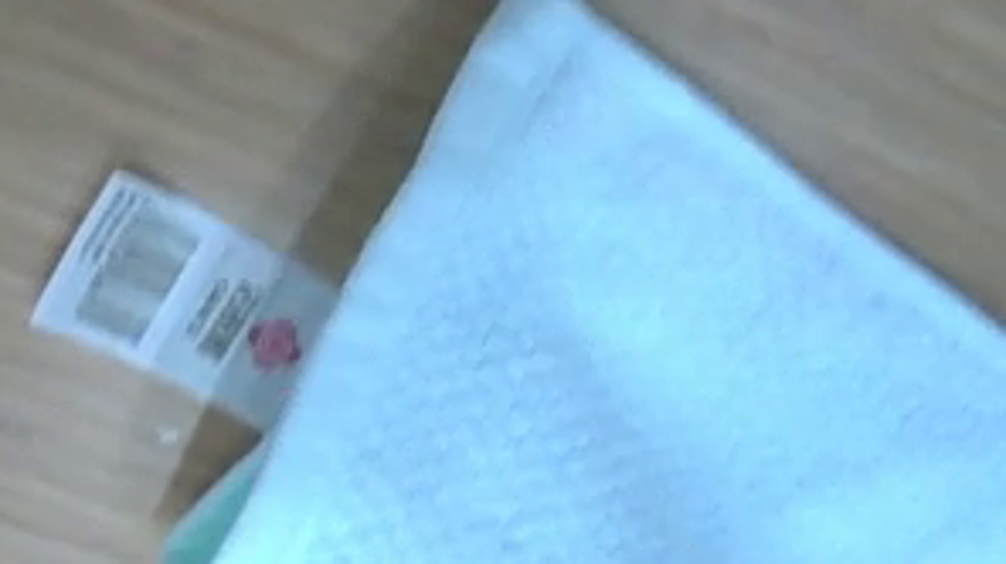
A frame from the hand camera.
1. Work out how long the paper tag located at column 161, row 287 is. Use cm.
4.4
2. Can you measure the paper tag located at column 161, row 287 to the towel located at column 613, row 358 (cm)?
8.1
3. I'm about to grab the paper tag located at column 161, row 287. How wide is it (cm)?
2.9
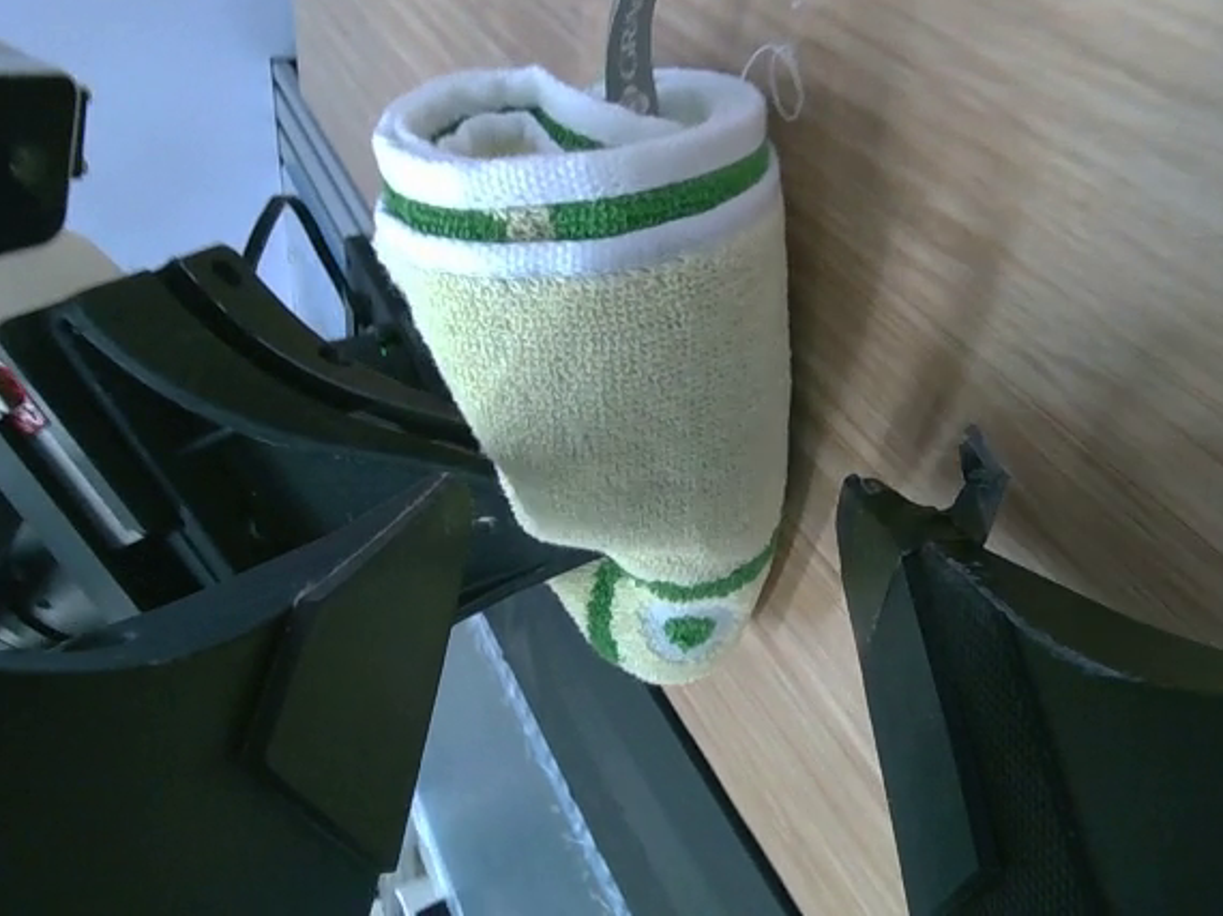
4. I'm about to grab the pale yellow green-patterned terry towel located at column 582, row 249. How wide is it (cm)?
6.1
